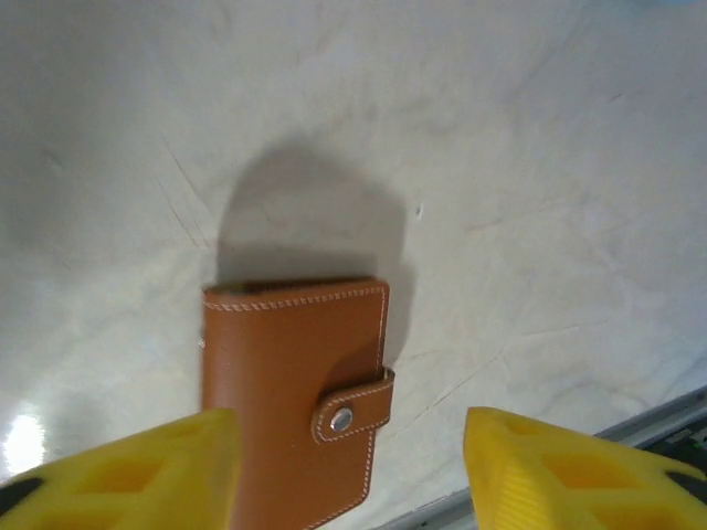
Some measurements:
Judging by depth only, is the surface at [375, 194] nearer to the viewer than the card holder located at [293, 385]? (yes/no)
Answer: no
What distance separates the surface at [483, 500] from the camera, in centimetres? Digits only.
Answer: 8.1
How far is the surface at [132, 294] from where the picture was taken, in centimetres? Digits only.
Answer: 14.0
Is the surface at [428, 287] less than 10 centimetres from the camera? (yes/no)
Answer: no
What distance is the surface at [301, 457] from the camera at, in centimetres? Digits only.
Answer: 16.4
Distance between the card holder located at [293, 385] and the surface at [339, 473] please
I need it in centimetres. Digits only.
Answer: 5.2
